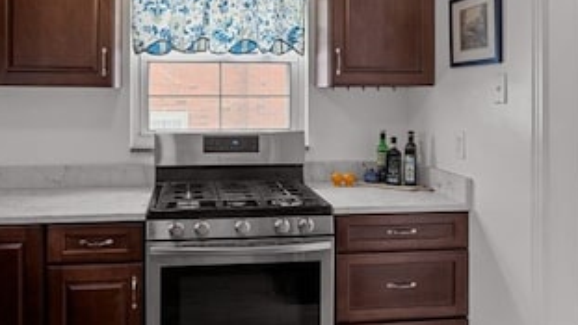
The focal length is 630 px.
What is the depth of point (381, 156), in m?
3.324
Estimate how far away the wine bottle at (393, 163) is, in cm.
324.8
